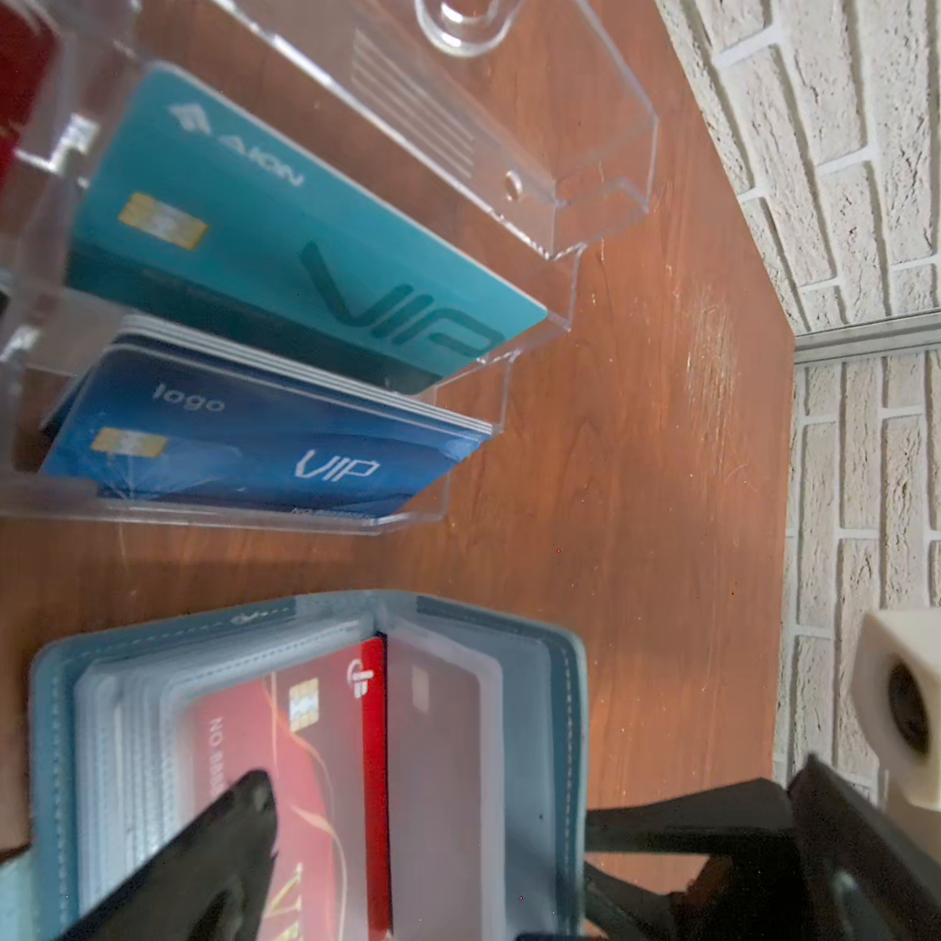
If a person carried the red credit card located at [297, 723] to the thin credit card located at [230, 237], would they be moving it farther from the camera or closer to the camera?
Closer.

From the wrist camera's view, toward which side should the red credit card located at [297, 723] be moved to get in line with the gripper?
Right.

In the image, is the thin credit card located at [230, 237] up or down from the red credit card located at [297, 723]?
Up.

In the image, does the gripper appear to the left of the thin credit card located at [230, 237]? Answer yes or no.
No.

